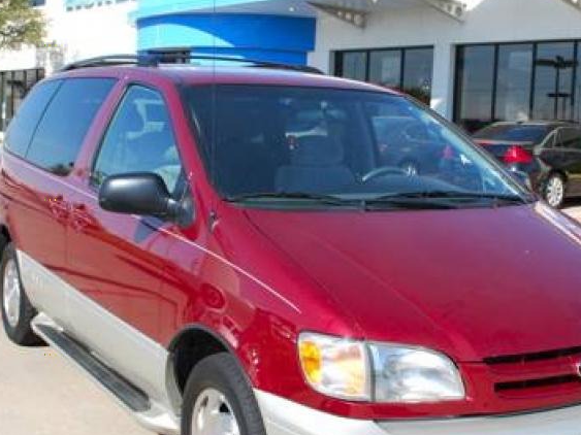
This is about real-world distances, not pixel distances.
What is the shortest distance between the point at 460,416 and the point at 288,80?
213cm

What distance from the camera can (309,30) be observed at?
27.3 meters

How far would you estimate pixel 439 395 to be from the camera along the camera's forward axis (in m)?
2.99

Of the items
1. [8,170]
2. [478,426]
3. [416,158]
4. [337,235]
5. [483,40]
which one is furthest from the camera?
[483,40]

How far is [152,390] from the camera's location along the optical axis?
402 centimetres

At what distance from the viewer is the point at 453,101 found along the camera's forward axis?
23333 mm

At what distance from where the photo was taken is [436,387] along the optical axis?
9.80ft

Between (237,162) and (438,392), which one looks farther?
(237,162)

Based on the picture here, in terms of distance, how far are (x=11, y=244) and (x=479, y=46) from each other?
1834 cm

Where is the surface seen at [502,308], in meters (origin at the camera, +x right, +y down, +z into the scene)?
(0.73, 0.32, 3.20)

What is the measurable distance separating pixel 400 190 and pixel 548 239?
27.3 inches

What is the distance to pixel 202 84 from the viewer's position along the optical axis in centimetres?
435

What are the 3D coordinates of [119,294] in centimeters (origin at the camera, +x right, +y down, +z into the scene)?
(-76, 35, 429)

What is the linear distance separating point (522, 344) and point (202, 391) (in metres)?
1.21

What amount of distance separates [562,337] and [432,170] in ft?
4.86

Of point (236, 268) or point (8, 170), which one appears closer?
point (236, 268)

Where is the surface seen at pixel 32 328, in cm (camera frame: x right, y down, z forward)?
(-155, 67, 582)

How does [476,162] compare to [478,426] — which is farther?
[476,162]

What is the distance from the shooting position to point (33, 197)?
18.2 feet

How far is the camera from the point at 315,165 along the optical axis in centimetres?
417

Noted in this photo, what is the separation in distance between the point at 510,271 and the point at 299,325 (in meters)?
0.89

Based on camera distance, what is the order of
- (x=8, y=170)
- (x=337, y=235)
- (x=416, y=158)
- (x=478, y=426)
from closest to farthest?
(x=478, y=426), (x=337, y=235), (x=416, y=158), (x=8, y=170)

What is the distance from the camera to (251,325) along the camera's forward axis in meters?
3.26
